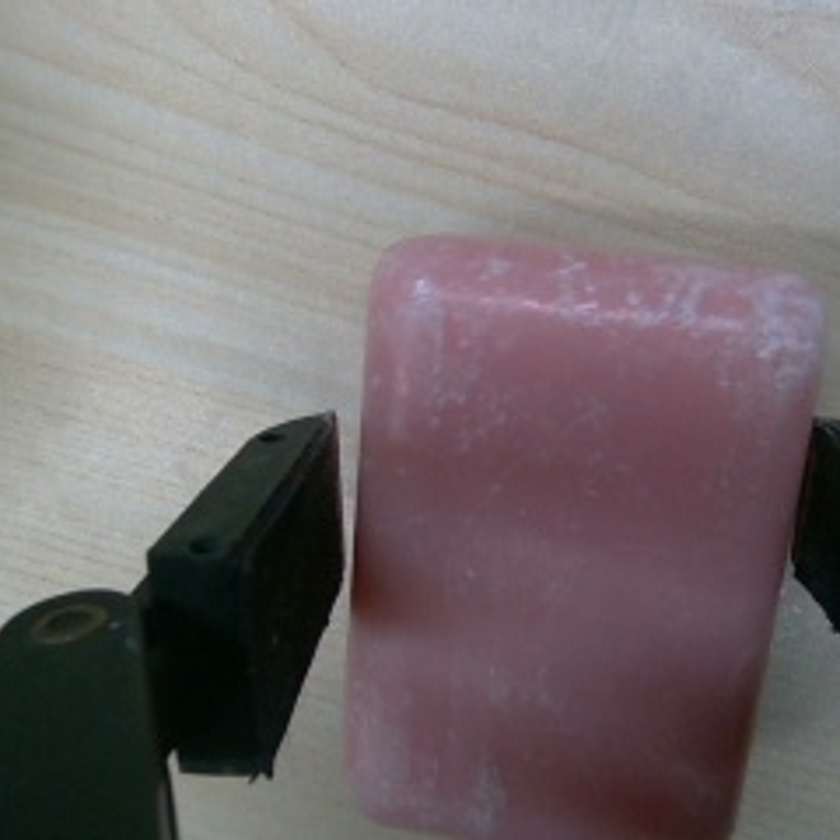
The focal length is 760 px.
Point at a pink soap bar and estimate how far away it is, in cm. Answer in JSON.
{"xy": [593, 379], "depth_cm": 7.4}
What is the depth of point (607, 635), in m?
0.078
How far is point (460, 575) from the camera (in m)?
0.078
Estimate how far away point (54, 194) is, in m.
0.119
